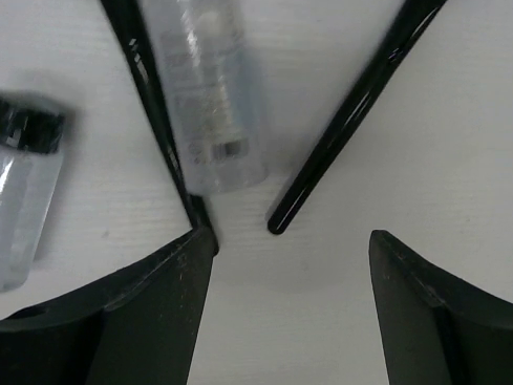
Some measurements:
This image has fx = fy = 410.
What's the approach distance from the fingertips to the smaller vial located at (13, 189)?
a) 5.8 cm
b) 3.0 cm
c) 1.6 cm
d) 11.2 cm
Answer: b) 3.0 cm
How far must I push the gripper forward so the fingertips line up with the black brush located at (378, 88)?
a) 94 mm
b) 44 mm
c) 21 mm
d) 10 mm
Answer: a) 94 mm
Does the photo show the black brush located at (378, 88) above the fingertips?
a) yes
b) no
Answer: a) yes
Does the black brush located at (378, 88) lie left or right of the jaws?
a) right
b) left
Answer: a) right
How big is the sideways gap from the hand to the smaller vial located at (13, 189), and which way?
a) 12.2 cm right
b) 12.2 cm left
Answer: b) 12.2 cm left
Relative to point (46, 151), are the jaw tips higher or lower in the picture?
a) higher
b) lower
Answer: b) lower
